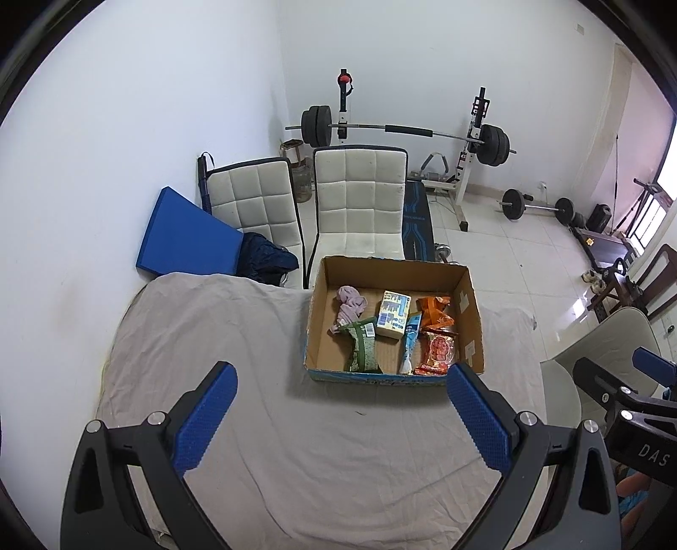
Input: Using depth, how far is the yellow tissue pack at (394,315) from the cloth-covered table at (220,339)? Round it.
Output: 0.39 m.
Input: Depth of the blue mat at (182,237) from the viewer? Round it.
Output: 0.73 m.
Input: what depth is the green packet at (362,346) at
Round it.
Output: 0.48 m.
